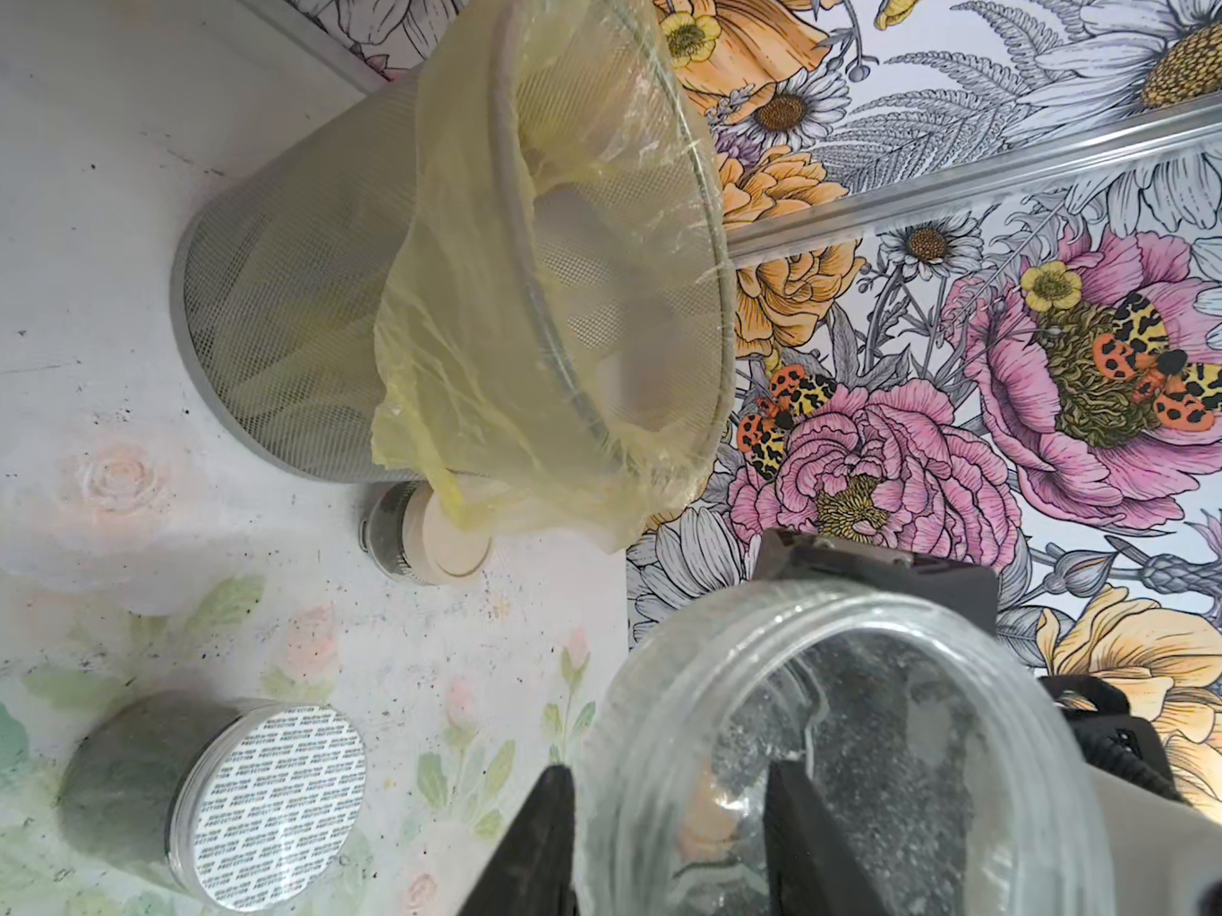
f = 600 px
the silver-white printed lid width (real) (inches): 3.2
the yellow plastic bag camera depth (inches): 9.3
the silver-white printed lid z-depth (inches): 10.9
the silver-white printed lid at [269, 800]–the yellow plastic bag at [538, 295] distance (inches): 9.9
